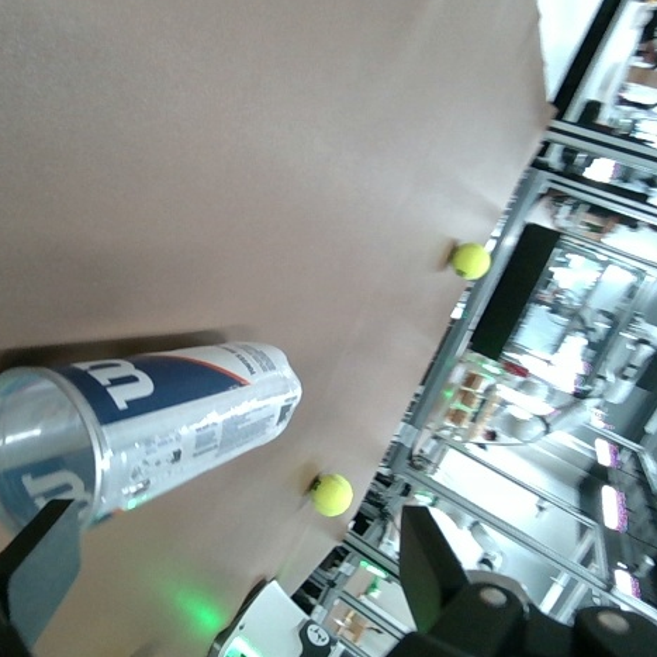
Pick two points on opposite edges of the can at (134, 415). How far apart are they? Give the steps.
Actual span ~ 6.9 cm
Edge pixels: (128, 357), (145, 501)
Span in pixels = sqrt((145 - 128)**2 + (501 - 357)**2) = 145 px
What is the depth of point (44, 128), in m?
0.21
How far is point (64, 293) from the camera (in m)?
0.25
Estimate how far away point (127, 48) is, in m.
0.22
